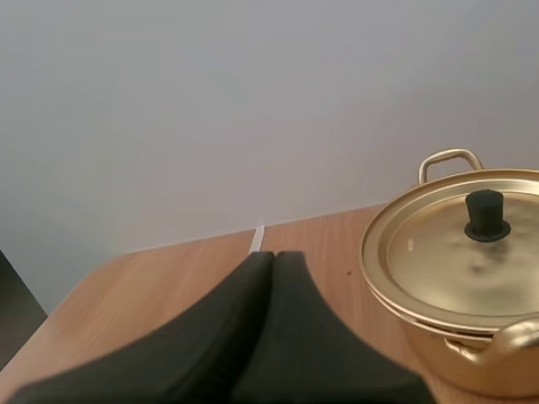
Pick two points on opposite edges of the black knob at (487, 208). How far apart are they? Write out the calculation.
Real size ≈ 3.2 cm
Edges: (487, 190), (487, 242)
Size in pixels = 242 - 190 = 52 px
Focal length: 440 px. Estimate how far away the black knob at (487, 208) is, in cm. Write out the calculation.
Distance = focal length * real size / size in pixels = 440 * 3.2 / 52 = 27.1 cm
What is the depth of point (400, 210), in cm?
34.0
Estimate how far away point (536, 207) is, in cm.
30.2
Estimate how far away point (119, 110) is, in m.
0.47
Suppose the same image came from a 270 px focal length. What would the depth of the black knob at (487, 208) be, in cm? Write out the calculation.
Distance = focal length * real size / size in pixels = 270 * 3.2 / 52 = 16.6 cm
